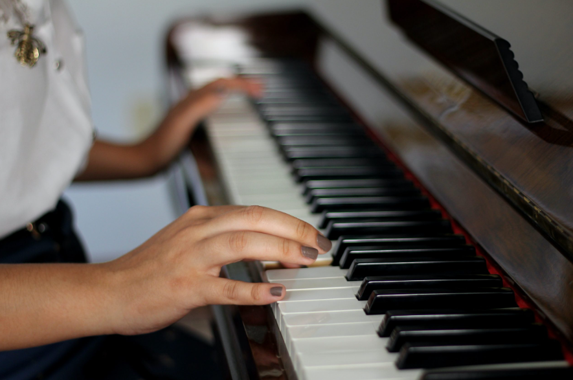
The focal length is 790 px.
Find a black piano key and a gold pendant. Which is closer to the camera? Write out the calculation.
Black piano key: pixel (476, 355), depth ≈ 40.9 cm
Gold pendant: pixel (26, 46), depth ≈ 56.5 cm
Comparison: 40.9 < 56.5
Closer to the camera: black piano key
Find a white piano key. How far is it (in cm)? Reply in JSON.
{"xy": [342, 358], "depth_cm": 41.7}
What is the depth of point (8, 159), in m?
0.552
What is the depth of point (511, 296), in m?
0.464
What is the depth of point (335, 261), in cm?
50.6
